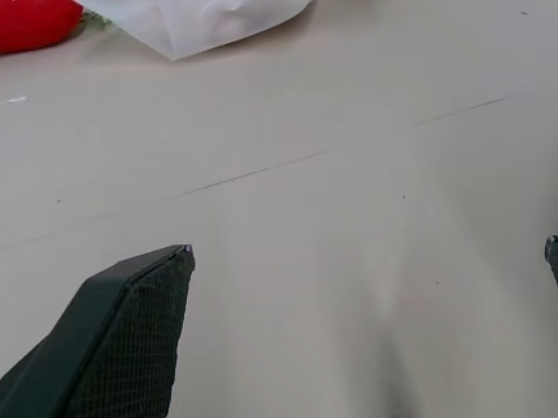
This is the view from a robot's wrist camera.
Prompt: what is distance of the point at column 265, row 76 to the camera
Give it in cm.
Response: About 34.0 cm from the camera.

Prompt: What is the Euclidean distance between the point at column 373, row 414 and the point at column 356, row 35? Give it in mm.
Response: I get 302 mm.

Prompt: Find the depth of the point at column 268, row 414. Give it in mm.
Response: 147 mm, roughly.

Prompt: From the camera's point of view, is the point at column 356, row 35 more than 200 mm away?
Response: yep

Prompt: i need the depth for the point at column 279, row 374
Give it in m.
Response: The camera is 0.158 m from the point at column 279, row 374.

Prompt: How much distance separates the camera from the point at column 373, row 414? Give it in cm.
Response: Close to 14.2 cm.

